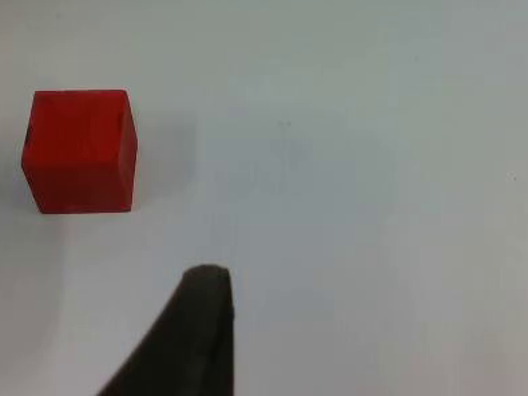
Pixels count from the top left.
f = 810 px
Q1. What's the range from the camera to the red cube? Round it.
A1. around 16 inches

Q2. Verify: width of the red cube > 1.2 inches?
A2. yes

